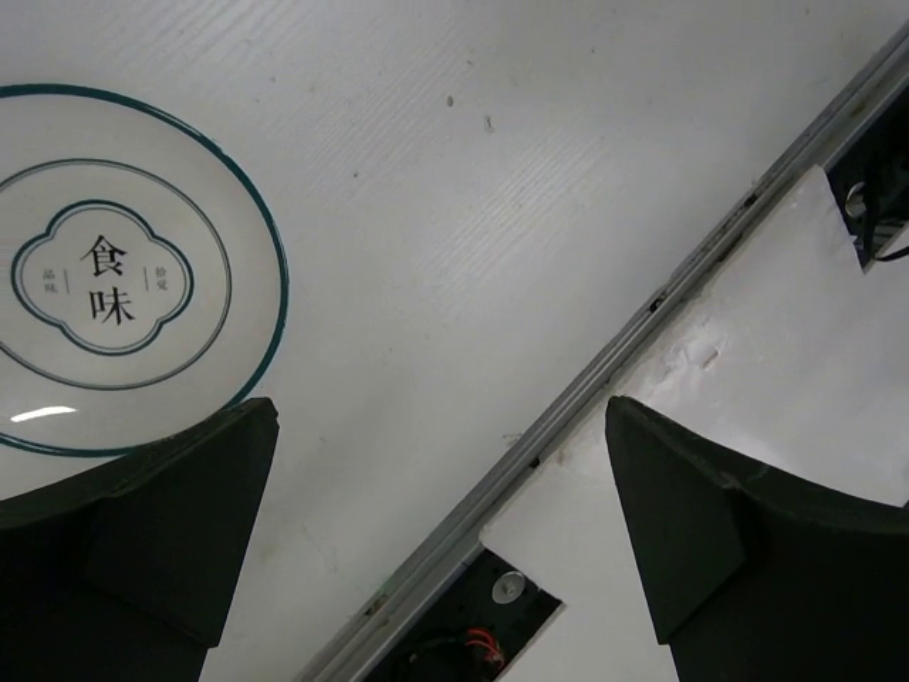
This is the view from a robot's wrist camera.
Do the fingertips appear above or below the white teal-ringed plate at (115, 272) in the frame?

below

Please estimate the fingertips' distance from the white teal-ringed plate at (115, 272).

approx 21.8 cm

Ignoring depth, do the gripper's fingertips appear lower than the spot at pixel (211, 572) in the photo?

no

